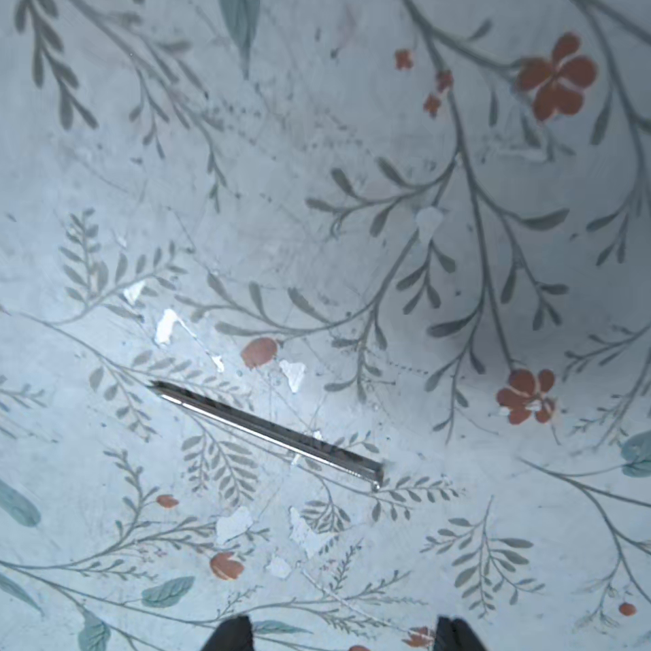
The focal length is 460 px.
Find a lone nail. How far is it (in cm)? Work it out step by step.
Position in the image: (266, 432)
Opposite edges: (155, 381), (382, 478)
Size in the image = √((382 - 155)² + (478 - 381)²) = 247 px
True size ≈ 7.5 cm
Distance = focal length · true size / size in the image = 460 · 7.5 / 247 = 14.0 cm
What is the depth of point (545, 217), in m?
0.116
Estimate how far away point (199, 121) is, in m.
0.105
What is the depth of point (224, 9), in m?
0.097
